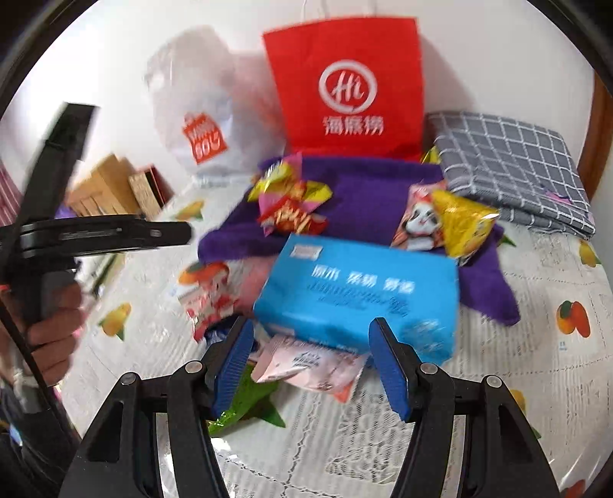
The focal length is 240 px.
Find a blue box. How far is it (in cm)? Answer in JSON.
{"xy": [359, 291], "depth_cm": 16.9}
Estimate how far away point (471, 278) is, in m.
0.186
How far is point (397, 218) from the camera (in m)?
0.290
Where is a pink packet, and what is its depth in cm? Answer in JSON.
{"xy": [310, 364], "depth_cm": 16.9}
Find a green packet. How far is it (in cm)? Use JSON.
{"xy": [245, 406], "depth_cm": 16.0}
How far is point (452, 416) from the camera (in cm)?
4.9
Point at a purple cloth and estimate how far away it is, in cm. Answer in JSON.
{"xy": [368, 199], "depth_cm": 32.9}
